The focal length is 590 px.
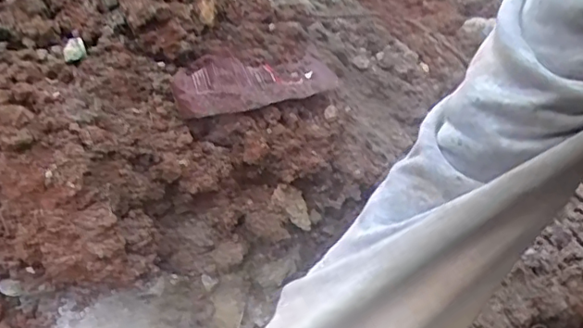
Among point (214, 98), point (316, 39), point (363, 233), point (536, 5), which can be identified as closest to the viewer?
point (536, 5)

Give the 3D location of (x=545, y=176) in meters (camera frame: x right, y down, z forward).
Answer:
(0.115, 0.006, 0.265)

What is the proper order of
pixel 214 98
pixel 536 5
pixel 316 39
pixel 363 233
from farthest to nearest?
1. pixel 316 39
2. pixel 214 98
3. pixel 363 233
4. pixel 536 5

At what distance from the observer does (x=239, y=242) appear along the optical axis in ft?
1.326

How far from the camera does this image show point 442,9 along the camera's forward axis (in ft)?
2.607

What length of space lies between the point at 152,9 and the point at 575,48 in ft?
0.830

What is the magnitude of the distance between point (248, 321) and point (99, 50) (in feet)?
0.691

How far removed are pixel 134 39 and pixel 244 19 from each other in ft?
0.333

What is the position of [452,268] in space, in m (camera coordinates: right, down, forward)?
(0.078, 0.051, 0.285)

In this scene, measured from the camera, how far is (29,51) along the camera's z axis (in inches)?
13.94

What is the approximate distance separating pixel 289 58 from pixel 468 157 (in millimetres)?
195

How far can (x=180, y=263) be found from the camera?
393 millimetres

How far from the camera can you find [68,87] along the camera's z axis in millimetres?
346

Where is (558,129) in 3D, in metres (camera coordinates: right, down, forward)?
(0.122, -0.016, 0.267)

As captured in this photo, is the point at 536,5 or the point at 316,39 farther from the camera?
the point at 316,39

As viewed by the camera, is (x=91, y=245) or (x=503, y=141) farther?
(x=91, y=245)

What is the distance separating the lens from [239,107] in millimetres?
389

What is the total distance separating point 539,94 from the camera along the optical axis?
264mm

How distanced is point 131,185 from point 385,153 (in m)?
0.261

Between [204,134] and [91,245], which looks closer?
[91,245]

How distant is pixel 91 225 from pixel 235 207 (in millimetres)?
107

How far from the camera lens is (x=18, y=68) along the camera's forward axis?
345 mm

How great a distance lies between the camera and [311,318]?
0.982 feet
